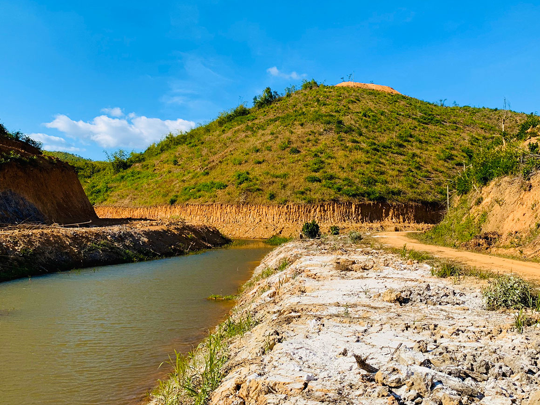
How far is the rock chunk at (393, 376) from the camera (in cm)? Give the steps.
Edges: (374, 376), (408, 377)
Actual size ≈ 34.5 cm
Apparent size = √((408 - 374)² + (377 - 376)²) = 34 px
Focal length ≈ 370 px
Depth = focal length · actual size / apparent size = 370 · 34.5 / 34 = 375.4 cm
